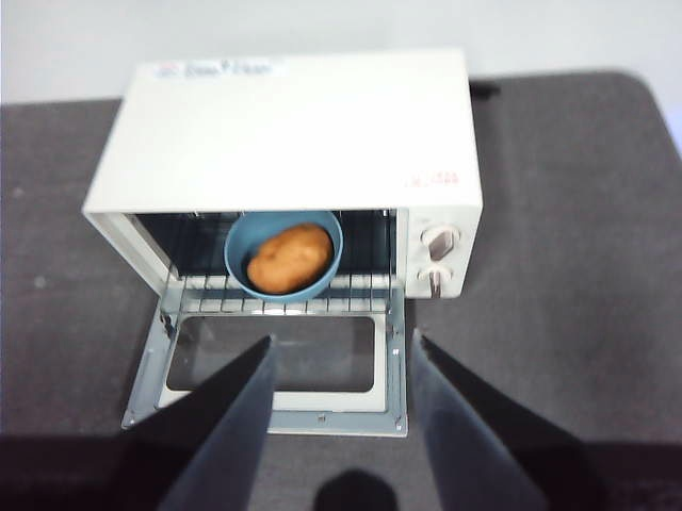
The remaining forward travel before the fingers are even with the orange-brown potato @ (289, 257) is 12.9 inches.
The lateral offset of the orange-brown potato @ (289, 257) from the gripper fingertips is 2.3 inches left.
